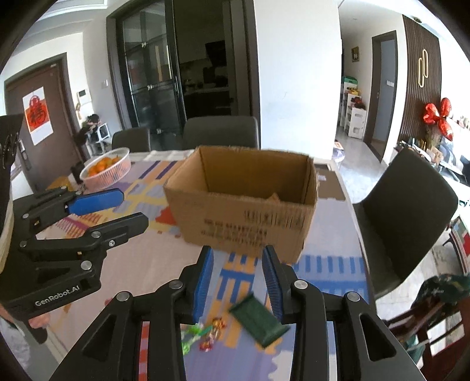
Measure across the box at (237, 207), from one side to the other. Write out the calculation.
Real size ≈ 20.2 cm
Edge pixels: (230, 252), (248, 148)
Size in pixels = √((248 − 230)² + (252 − 148)²) = 106 px
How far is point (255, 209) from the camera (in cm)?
23.9
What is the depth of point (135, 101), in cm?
154.3
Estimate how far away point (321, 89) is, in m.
1.007
